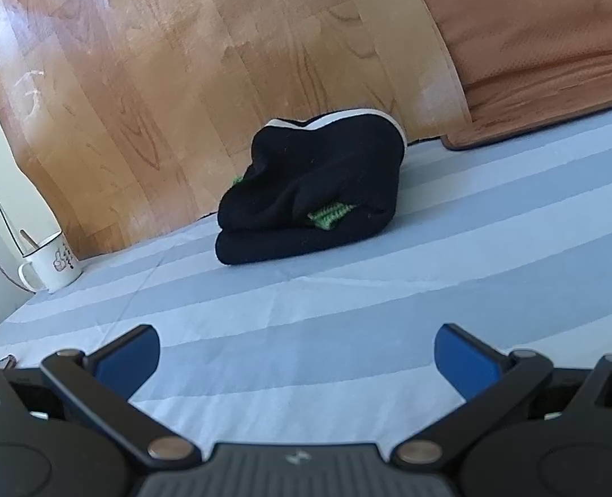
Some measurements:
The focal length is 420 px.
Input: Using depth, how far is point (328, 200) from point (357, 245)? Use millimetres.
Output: 48 millimetres
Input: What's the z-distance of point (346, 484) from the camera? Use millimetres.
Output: 53 millimetres
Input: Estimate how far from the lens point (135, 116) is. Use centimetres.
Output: 52.4 centimetres
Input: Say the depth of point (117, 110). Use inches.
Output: 20.6 inches
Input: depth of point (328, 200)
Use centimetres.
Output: 35.0 centimetres
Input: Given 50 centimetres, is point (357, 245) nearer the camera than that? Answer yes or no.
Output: yes
